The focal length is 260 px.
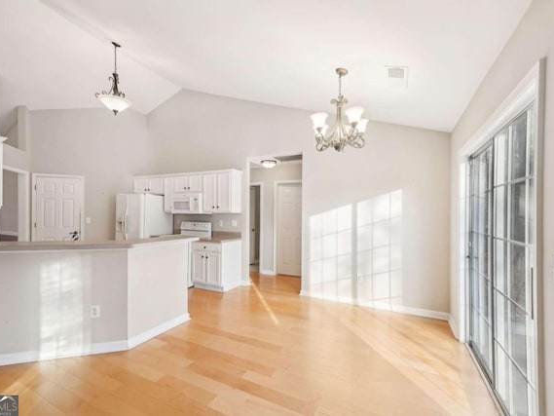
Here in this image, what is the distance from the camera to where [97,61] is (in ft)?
13.4

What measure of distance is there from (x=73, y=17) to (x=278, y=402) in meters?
4.42

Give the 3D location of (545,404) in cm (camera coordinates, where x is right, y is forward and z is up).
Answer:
(116, 118, -85)

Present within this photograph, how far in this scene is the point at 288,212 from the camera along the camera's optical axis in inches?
226

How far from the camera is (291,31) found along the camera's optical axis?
2.03 meters

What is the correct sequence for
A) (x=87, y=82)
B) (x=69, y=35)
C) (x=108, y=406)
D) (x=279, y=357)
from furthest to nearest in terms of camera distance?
(x=87, y=82), (x=69, y=35), (x=279, y=357), (x=108, y=406)

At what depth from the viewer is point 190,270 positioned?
15.5 ft

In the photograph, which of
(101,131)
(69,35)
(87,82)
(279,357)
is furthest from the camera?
(101,131)

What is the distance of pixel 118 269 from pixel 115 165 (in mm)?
3961

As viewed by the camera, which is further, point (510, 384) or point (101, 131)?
point (101, 131)

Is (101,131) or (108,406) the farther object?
(101,131)

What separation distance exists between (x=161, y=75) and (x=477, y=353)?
18.3ft

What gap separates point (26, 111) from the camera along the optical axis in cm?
477

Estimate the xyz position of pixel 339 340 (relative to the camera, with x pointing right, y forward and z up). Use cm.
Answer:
(66, 283, -141)

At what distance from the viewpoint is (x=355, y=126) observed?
248 cm

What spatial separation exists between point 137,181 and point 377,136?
4.78 metres

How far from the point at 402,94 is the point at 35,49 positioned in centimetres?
495

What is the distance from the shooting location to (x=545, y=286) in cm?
120

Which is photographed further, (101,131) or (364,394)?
(101,131)

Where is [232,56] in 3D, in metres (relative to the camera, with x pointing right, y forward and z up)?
(-0.48, 2.78, 1.61)

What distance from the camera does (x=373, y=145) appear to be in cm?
381

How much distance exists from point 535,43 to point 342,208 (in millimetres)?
2843

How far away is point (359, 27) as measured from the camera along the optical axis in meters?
1.79
